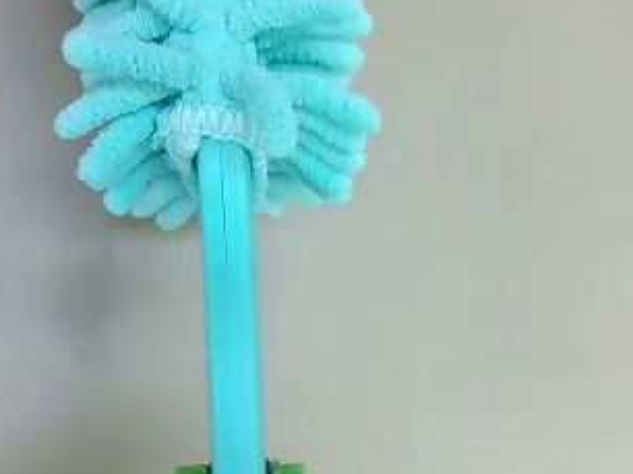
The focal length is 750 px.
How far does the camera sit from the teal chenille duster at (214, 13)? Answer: Looks like 5.0 in.
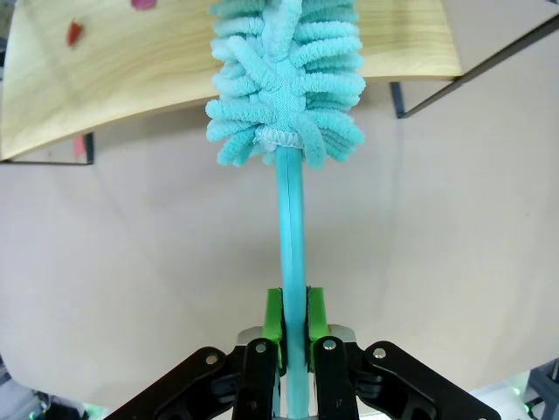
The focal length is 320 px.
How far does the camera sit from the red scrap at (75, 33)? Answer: Looks like 7.5 in.
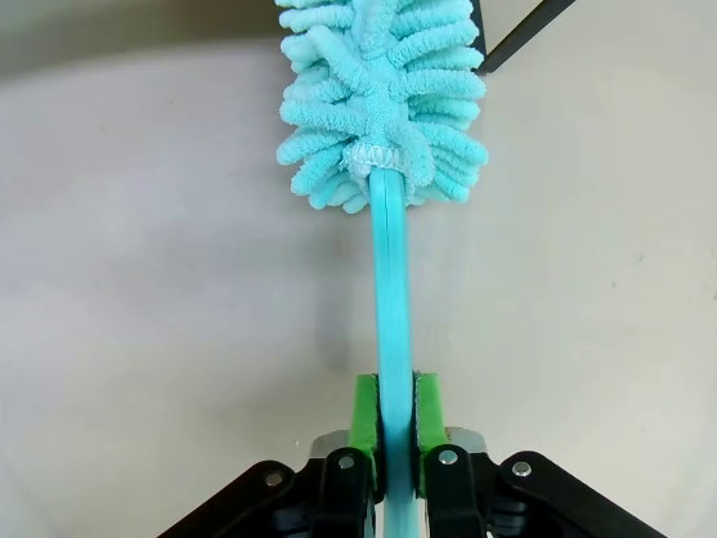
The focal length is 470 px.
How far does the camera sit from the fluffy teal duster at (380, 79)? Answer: Looks like 4.9 in.
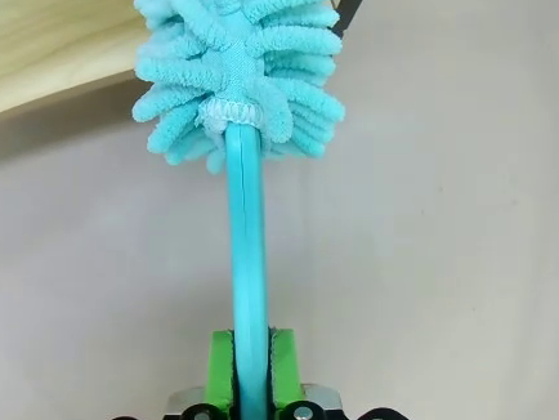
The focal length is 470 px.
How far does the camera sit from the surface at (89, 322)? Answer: Looks like 14.7 in.
